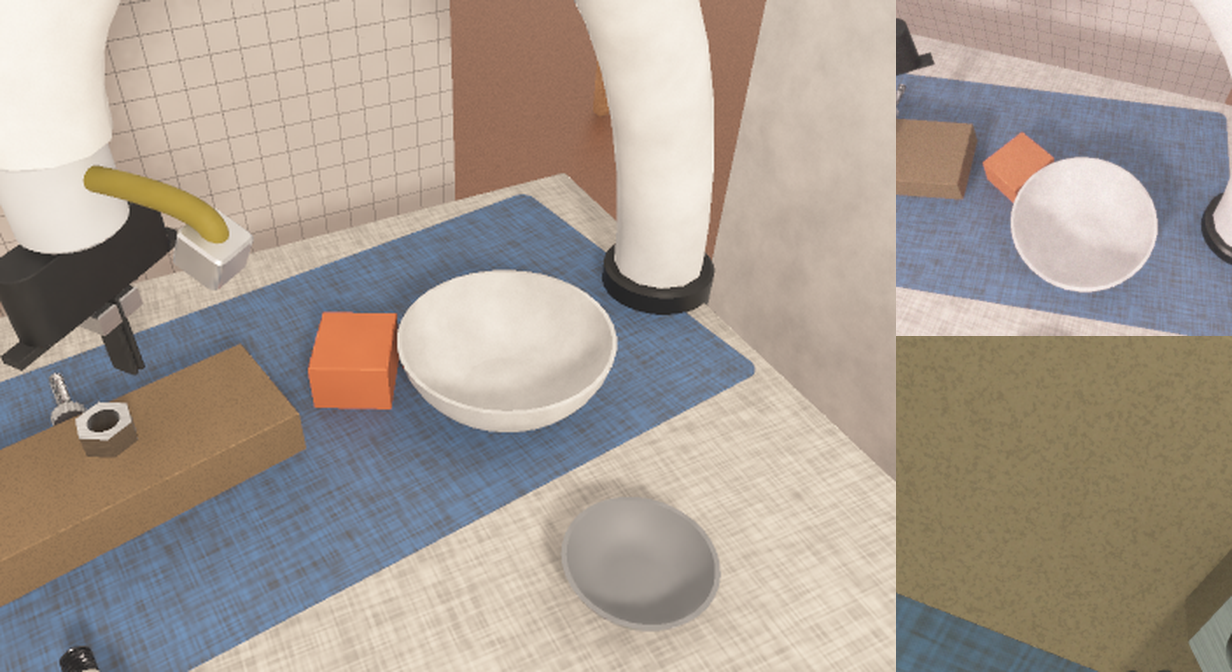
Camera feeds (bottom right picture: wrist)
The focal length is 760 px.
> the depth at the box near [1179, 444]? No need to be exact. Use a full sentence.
In this image, the depth of the box near [1179, 444] is roughly 16 cm.
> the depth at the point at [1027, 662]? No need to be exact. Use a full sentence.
In this image, the depth of the point at [1027, 662] is roughly 24 cm.
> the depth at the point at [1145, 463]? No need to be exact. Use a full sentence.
In this image, the depth of the point at [1145, 463] is roughly 16 cm.
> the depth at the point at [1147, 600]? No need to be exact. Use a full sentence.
In this image, the depth of the point at [1147, 600] is roughly 18 cm.
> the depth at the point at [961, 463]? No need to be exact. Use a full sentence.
In this image, the depth of the point at [961, 463] is roughly 17 cm.
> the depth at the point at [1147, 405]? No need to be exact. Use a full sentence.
In this image, the depth of the point at [1147, 405] is roughly 16 cm.
